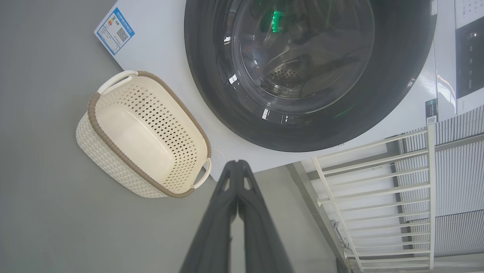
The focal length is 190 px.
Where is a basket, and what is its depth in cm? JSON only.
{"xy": [141, 137], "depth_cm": 49.9}
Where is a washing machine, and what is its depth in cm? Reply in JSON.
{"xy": [303, 78], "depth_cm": 43.1}
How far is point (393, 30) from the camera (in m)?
0.305
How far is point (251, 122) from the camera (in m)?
0.442
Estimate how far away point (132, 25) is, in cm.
41.3
